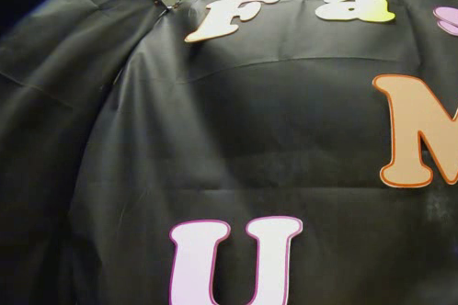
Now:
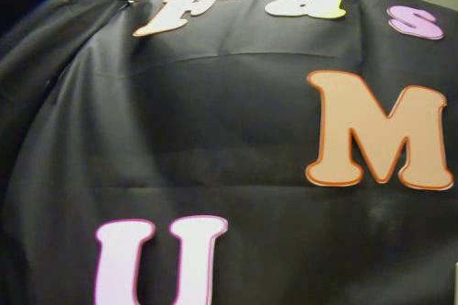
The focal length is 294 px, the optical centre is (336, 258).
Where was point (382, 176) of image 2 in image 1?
[451, 178]
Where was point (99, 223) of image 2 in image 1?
[173, 224]
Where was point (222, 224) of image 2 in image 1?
[297, 225]
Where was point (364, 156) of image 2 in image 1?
[434, 158]
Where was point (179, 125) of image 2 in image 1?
[249, 129]
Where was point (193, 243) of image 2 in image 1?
[270, 243]
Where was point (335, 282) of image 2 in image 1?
[408, 281]
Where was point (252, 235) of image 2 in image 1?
[327, 235]
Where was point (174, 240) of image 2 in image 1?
[250, 240]
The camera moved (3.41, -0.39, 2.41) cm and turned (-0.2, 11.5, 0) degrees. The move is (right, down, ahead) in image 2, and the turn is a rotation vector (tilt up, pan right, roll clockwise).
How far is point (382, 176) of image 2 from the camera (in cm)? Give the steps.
In image 1: (451, 178)
Lens distortion: too large to triangulate
Estimated depth ≈ 64.9 cm
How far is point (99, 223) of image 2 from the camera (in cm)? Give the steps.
In image 1: (173, 224)
Lens distortion: too large to triangulate
Estimated depth ≈ 55.4 cm
